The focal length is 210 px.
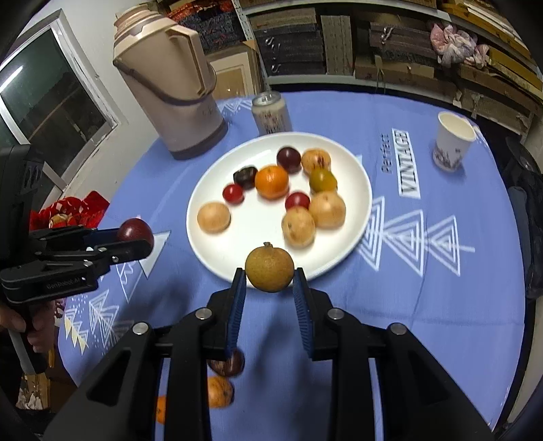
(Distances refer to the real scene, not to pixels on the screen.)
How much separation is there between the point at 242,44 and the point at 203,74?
980 millimetres

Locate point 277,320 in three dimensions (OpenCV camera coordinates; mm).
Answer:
(7, 111, 216)

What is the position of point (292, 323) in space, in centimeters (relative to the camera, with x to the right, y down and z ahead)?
(2.3, 11.3, 20.9)

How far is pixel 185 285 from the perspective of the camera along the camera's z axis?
0.27 metres

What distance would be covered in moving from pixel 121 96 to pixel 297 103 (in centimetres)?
123.3

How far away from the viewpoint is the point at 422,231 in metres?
0.22

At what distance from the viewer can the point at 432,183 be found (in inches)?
9.98

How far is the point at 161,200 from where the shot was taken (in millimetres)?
382

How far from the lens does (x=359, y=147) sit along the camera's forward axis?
32.6 centimetres

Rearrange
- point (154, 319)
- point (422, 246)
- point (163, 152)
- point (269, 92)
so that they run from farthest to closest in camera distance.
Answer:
point (163, 152)
point (269, 92)
point (154, 319)
point (422, 246)

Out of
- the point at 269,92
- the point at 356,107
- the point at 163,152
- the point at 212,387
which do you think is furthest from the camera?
the point at 163,152

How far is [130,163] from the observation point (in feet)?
3.71

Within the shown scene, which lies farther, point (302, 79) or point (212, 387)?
point (302, 79)

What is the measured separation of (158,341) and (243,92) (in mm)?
1396

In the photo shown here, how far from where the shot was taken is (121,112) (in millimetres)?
957

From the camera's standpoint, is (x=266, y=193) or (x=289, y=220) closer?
(x=289, y=220)

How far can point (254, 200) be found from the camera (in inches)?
12.13

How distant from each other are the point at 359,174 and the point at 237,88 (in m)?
1.22

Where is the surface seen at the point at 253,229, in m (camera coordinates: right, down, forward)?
(-0.024, 0.013, 0.281)

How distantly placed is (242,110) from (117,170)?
1.07 metres

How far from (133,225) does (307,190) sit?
0.23 metres

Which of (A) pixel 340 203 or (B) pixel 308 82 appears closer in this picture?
(A) pixel 340 203

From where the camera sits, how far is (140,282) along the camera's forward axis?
0.29m
